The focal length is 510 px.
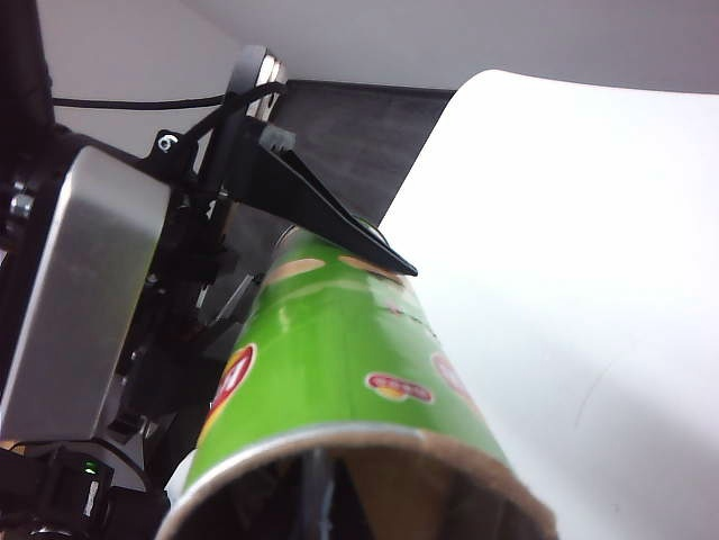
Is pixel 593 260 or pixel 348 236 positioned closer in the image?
pixel 348 236

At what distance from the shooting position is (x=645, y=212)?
1.166 feet

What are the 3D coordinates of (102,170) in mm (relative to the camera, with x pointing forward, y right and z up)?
(126, -64, 24)

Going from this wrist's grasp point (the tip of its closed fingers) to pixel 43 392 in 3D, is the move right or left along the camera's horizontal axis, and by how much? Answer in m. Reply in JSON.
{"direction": "left", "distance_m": 0.068}

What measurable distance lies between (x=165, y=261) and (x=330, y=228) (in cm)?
6.6

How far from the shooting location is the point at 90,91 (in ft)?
7.176

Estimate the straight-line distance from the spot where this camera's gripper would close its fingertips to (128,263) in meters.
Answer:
0.068

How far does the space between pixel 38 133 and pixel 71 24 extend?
7.691ft

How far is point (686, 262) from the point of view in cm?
31.9

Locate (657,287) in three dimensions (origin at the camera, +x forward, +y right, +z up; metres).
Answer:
(0.327, 0.186, -0.012)

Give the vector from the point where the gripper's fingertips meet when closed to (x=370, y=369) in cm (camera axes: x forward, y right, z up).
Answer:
(1.2, 1.0, 1.6)

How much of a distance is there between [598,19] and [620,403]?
33.82 inches

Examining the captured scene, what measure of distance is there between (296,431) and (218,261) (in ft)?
0.468

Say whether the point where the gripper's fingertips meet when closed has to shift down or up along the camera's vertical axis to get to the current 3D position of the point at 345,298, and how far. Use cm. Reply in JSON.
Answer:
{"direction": "up", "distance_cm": 2.8}

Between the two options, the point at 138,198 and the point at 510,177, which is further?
the point at 510,177

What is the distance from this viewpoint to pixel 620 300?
13.51 inches

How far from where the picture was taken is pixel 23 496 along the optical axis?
0.438 metres

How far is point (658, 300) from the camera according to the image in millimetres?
324

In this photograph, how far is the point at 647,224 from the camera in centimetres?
35.0

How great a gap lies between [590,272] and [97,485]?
48.1 cm

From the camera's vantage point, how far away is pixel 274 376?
11.1 centimetres

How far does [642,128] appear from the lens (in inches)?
15.11

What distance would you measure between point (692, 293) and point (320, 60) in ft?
6.266

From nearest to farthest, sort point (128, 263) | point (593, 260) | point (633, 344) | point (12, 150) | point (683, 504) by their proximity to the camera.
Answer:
point (128, 263) < point (12, 150) < point (683, 504) < point (633, 344) < point (593, 260)

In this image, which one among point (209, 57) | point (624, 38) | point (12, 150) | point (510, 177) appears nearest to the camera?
point (12, 150)

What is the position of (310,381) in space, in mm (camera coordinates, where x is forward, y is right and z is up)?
(104, -11, -23)
